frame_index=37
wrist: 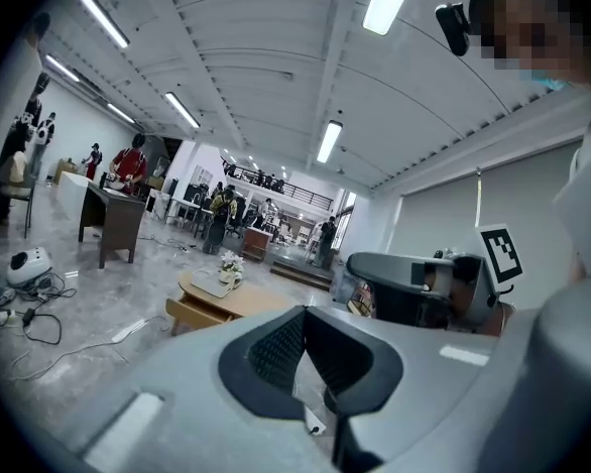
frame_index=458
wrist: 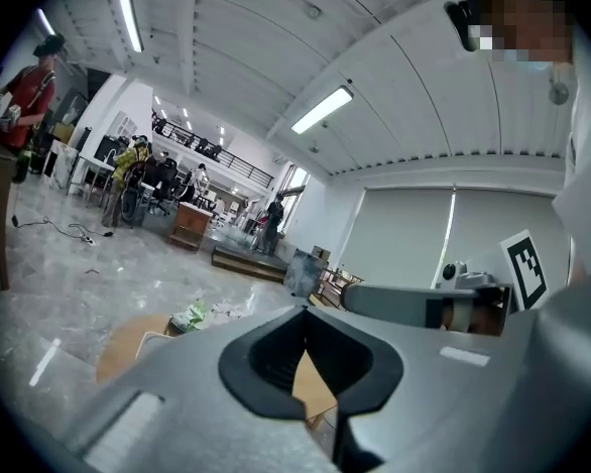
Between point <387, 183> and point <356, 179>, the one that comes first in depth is point <387, 183>.
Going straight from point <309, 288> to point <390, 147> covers 2.88 m.
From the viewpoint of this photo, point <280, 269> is 3.33 m away.
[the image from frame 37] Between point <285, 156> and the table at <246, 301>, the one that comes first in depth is the table at <246, 301>.
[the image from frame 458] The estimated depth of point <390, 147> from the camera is 2.01 m.
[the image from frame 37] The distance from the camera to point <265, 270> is 3.42 m.
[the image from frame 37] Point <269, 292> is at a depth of 1.33 m.
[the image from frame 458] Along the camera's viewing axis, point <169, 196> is 2.68 m out.
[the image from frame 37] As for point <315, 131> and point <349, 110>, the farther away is point <315, 131>.
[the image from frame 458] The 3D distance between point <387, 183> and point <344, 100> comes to 1.81 m.
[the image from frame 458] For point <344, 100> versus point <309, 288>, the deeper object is point <309, 288>.
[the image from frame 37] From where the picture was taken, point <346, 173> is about 3.67 m away.
